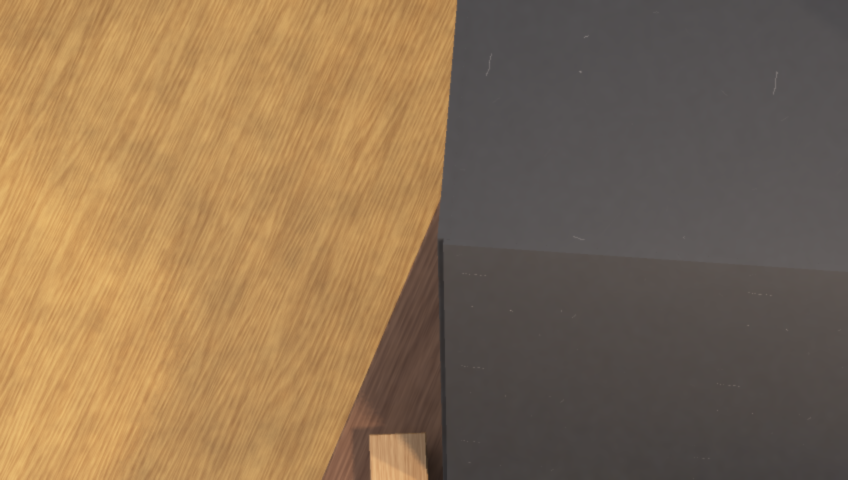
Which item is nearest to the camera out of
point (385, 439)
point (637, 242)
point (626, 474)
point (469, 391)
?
point (637, 242)

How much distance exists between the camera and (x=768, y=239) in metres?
1.311

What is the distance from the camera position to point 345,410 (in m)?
2.613

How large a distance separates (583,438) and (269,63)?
1239 millimetres

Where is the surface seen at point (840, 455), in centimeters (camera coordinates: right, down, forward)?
(31.5, 16.3, 164.3)

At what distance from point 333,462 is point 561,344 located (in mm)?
485

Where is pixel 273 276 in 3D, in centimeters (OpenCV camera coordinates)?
(-18.6, 4.5, 267.9)

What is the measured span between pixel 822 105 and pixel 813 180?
2.02 inches

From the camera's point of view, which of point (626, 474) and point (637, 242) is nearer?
point (637, 242)

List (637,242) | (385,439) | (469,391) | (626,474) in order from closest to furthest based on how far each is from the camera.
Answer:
1. (637,242)
2. (469,391)
3. (626,474)
4. (385,439)

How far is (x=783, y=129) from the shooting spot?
1.339 meters

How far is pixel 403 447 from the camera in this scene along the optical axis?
185.3 cm

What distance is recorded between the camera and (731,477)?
1.720 m

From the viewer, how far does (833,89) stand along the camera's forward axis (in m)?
1.348

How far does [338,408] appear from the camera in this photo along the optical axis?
2.614 m

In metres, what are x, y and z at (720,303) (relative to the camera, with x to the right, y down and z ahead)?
(0.187, 0.040, 1.368)

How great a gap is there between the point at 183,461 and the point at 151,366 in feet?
0.419

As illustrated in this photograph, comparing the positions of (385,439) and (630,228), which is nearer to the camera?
(630,228)

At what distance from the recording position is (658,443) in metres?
1.652

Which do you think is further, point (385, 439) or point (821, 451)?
point (385, 439)

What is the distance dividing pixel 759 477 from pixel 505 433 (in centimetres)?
21.3

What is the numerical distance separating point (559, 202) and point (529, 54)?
0.335ft

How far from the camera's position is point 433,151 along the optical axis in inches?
107.88
